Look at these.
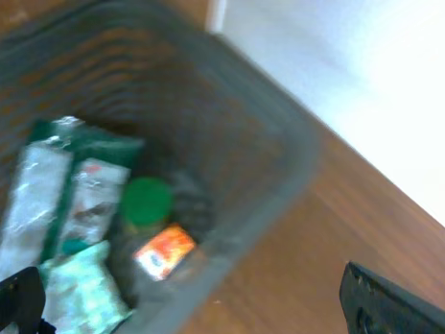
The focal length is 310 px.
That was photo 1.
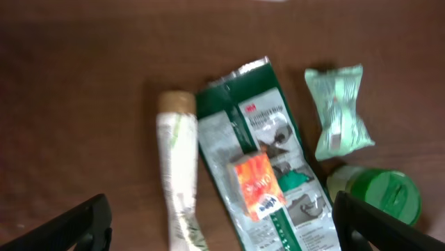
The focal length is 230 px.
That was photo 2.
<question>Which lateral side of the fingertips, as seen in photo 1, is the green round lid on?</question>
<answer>left</answer>
